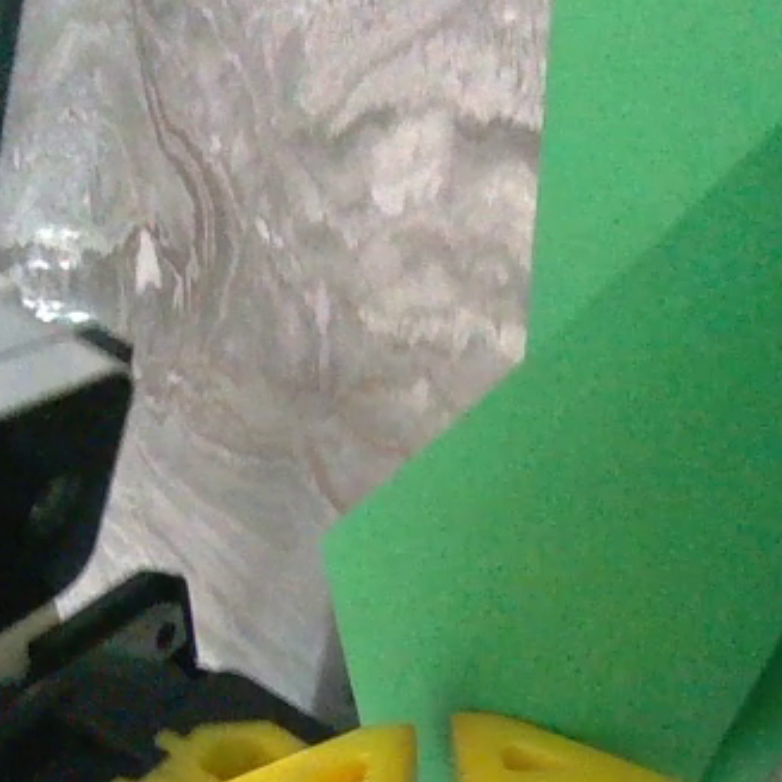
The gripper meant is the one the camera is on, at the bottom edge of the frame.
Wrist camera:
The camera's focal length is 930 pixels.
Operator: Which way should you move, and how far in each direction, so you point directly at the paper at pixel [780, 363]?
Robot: 3.0 centimetres to the right, 4.1 centimetres up
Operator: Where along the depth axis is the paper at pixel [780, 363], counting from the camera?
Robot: 8.0 centimetres
